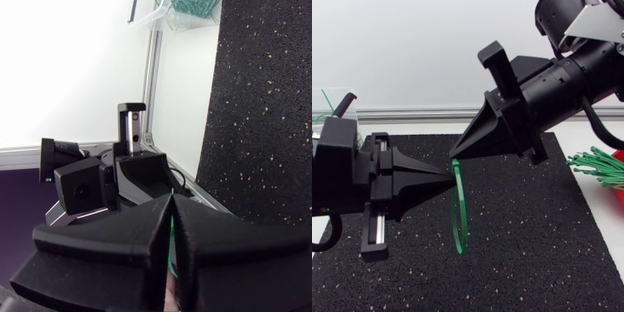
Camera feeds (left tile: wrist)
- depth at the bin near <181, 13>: 340 millimetres
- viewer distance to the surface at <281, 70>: 264 millimetres
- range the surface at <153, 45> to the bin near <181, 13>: 369 millimetres
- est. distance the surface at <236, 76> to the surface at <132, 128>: 299 millimetres
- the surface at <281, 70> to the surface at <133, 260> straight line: 356 millimetres
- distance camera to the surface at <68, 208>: 178 millimetres
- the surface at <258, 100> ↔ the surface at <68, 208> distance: 351 millimetres
